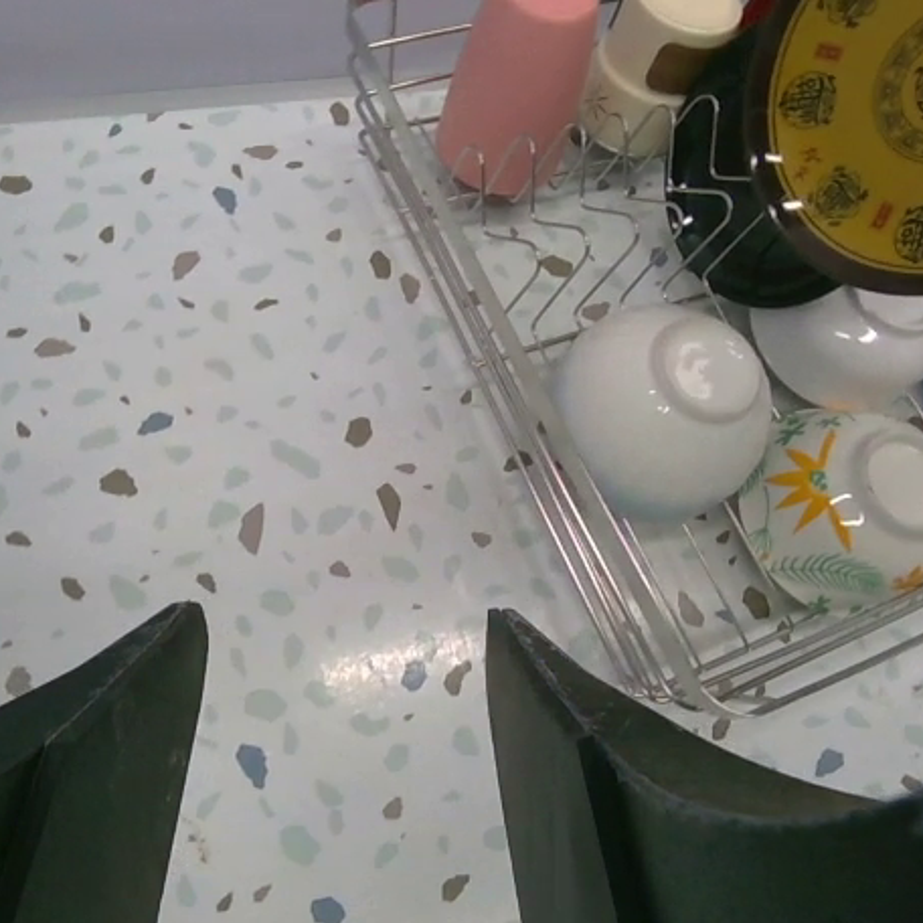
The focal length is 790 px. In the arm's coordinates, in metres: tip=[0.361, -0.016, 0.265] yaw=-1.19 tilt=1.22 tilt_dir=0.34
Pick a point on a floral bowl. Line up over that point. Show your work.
Floral bowl: at (853, 496)
Going straight down, the gripper lands at: (309, 735)
Offset right in the picture ≈ 0.260 m
Offset up in the picture ≈ 0.107 m
Picture right, in the arm's axes = (cos(yaw), sin(yaw)) = (cos(-1.19), sin(-1.19)) = (0.372, -0.928)
Picture up, in the arm's axes = (-sin(yaw), cos(yaw)) = (0.928, 0.372)
Move = offset right × picture right + offset up × picture up = 0.260 × (0.372, -0.928) + 0.107 × (0.928, 0.372) = (0.196, -0.201) m
New position = tip + move = (0.361, -0.016) + (0.196, -0.201) = (0.557, -0.217) m
Distance to move = √(0.196² + (-0.201)²) = 0.281 m
Lined up before the move (within 0.02 m)? 0.281 ≥ 0.02, so no
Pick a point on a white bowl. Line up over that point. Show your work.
White bowl: at (660, 393)
Going straight down, the gripper lands at: (309, 735)
Offset right in the picture ≈ 0.157 m
Offset up in the picture ≈ 0.147 m
Picture right, in the arm's axes = (cos(yaw), sin(yaw)) = (cos(-1.19), sin(-1.19)) = (0.372, -0.928)
Picture up, in the arm's axes = (-sin(yaw), cos(yaw)) = (0.928, 0.372)
Move = offset right × picture right + offset up × picture up = 0.157 × (0.372, -0.928) + 0.147 × (0.928, 0.372) = (0.195, -0.091) m
New position = tip + move = (0.361, -0.016) + (0.195, -0.091) = (0.556, -0.107) m
Distance to move = √(0.195² + (-0.091)²) = 0.215 m
Lined up before the move (within 0.02 m)? 0.215 ≥ 0.02, so no
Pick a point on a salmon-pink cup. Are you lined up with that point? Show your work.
Salmon-pink cup: at (525, 61)
Going straight down, the gripper lands at: (309, 735)
Offset right in the picture ≈ 0.096 m
Offset up in the picture ≈ 0.320 m
Picture right, in the arm's axes = (cos(yaw), sin(yaw)) = (cos(-1.19), sin(-1.19)) = (0.372, -0.928)
Picture up, in the arm's axes = (-sin(yaw), cos(yaw)) = (0.928, 0.372)
Move = offset right × picture right + offset up × picture up = 0.096 × (0.372, -0.928) + 0.320 × (0.928, 0.372) = (0.333, 0.030) m
New position = tip + move = (0.361, -0.016) + (0.333, 0.030) = (0.694, 0.014) m
Distance to move = √(0.333² + 0.030²) = 0.334 m
Lined up (within 0.02 m)? 0.334 ≥ 0.02, so no
